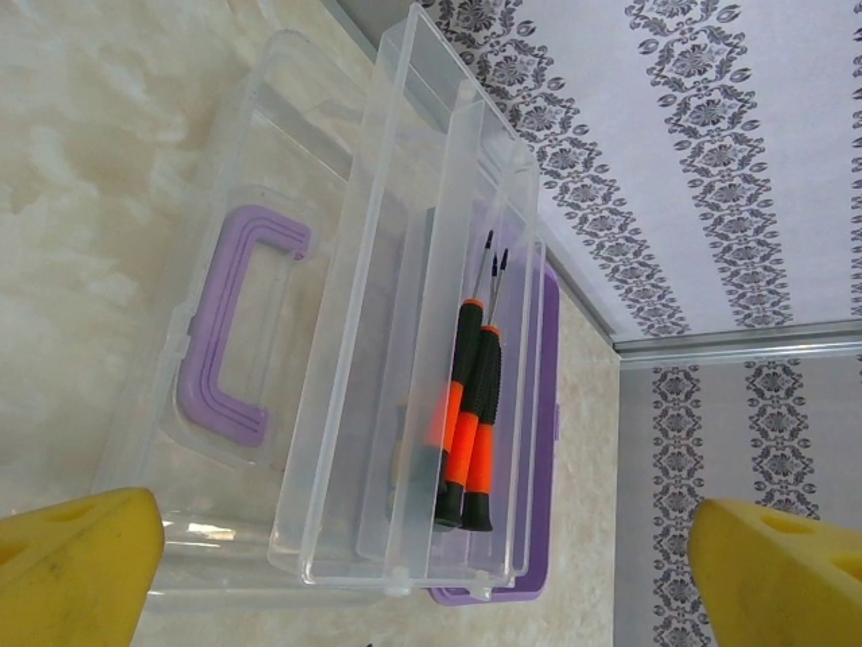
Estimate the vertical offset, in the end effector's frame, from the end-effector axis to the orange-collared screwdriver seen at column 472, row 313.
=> down 1.3 inches
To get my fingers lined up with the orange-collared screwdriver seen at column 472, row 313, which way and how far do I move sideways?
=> right 0.9 inches
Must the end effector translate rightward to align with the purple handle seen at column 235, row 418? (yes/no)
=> no
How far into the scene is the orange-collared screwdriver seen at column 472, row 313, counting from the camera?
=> approx. 10.1 inches
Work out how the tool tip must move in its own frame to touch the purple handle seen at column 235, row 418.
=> left 3.9 inches, then down 3.6 inches, then forward 6.1 inches
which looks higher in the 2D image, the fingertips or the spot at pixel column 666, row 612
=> the fingertips
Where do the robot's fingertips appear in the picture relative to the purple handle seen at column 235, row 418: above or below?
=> below
